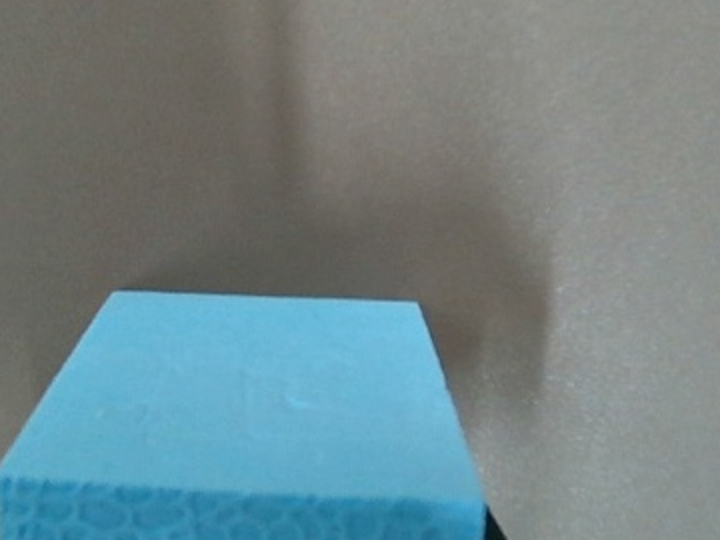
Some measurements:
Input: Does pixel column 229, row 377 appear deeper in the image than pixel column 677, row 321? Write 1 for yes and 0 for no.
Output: 0
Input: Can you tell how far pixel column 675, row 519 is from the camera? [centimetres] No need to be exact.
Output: 17
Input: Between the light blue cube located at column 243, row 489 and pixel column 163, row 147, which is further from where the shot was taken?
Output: pixel column 163, row 147
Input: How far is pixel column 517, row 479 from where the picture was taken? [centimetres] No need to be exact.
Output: 16
